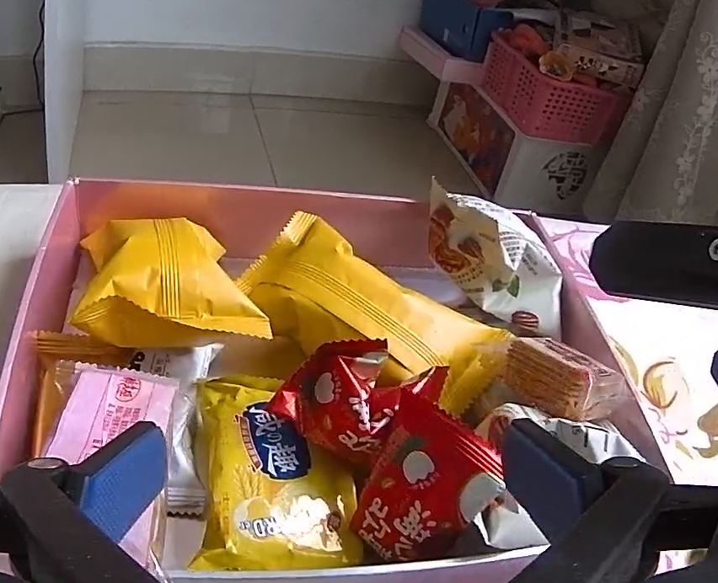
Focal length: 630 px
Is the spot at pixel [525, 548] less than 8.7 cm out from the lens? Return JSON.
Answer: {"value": false}
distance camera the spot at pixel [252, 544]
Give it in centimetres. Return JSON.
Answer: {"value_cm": 19.3}
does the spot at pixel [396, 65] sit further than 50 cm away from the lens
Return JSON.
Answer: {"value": true}
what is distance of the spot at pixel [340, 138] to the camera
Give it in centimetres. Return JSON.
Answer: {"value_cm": 114.8}
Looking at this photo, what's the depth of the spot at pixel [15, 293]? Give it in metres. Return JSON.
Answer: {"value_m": 0.277}
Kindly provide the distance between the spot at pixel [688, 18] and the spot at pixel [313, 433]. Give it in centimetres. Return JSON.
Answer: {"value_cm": 83.0}
